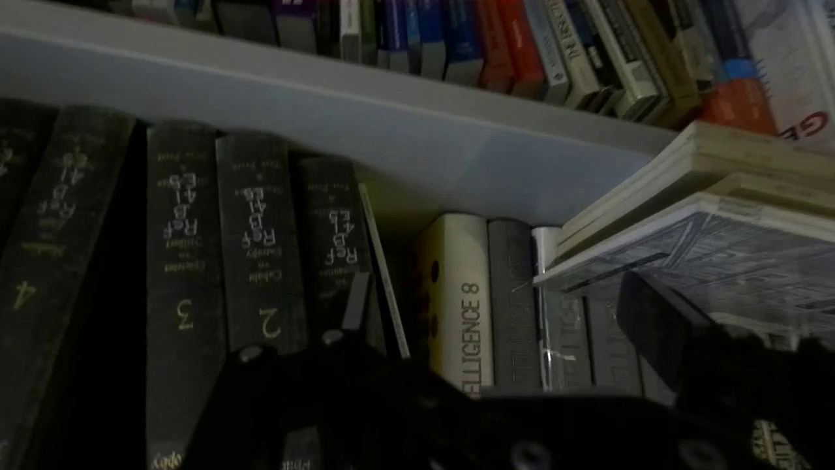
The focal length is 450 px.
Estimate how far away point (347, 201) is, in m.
0.302
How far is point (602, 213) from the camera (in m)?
0.320
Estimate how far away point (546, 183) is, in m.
0.320
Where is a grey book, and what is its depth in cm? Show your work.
Position in the image: (511, 364)
Opposite edges: (491, 308), (534, 306)
Span in the image = sqrt((534 - 491)**2 + (308 - 306)**2) = 43 px
Actual span ~ 3.6 cm
Distance from the camera = focal length * actual span / span in the image = 450 * 3.6 / 43 = 37.7 cm
